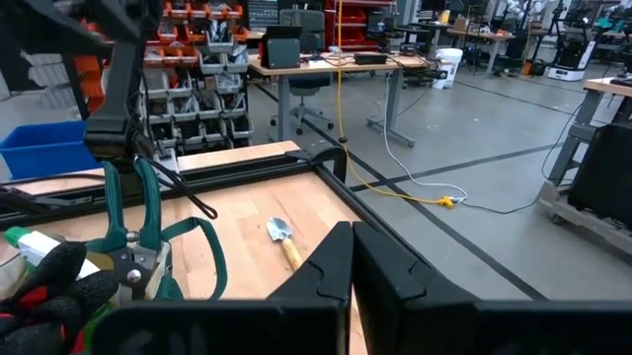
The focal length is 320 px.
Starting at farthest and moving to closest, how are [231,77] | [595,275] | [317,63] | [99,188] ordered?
1. [317,63]
2. [231,77]
3. [595,275]
4. [99,188]

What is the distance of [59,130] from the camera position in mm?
2081

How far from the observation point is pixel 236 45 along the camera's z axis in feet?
6.811

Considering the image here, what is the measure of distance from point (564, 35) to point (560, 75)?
680mm

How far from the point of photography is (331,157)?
2.455 feet

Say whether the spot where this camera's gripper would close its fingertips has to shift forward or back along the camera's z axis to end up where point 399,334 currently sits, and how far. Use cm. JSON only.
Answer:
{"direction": "back", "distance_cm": 4.9}

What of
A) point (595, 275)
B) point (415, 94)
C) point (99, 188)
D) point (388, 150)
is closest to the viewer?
point (99, 188)

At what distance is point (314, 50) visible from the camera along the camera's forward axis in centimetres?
284.2

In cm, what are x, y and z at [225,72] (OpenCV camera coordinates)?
(-60.4, -70.6, 209.0)

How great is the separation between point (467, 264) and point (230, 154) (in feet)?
4.856

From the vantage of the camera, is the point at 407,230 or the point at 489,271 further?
the point at 407,230

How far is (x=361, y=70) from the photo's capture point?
2510 mm

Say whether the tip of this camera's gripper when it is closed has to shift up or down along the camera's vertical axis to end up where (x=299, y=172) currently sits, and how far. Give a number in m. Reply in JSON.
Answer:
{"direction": "up", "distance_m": 0.036}

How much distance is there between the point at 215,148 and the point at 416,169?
5.373 feet

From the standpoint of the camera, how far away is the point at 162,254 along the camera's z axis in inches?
11.77

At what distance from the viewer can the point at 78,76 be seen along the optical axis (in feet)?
6.931

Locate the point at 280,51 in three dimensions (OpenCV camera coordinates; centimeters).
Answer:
(-24.6, -86.2, 214.1)

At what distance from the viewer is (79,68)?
2.095 m

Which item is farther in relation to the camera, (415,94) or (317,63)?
(415,94)

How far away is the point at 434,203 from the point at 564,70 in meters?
5.563

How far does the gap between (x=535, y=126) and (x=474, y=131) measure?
2.991 ft

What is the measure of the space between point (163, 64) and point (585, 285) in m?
2.650

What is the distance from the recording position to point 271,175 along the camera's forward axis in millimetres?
696

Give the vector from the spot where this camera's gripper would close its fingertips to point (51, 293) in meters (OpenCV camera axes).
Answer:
(-0.184, 0.056, 0.097)

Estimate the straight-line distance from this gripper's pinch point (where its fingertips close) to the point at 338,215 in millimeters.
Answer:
486

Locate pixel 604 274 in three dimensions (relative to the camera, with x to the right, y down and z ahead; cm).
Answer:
(152.9, 50.6, 167.9)

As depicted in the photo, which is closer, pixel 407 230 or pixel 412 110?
pixel 407 230
